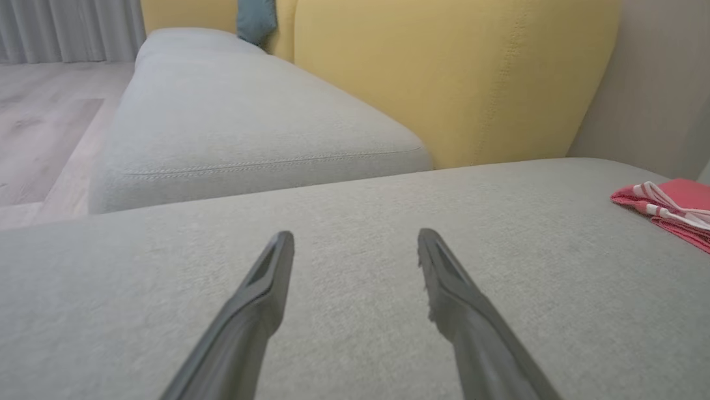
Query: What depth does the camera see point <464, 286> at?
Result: 7.9 cm.
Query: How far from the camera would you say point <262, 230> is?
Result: 24.8 cm.
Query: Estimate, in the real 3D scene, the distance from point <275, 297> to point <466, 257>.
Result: 18.2 cm.
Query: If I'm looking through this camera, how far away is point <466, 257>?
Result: 23.0 cm.
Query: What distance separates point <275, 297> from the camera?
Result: 8.1 cm.
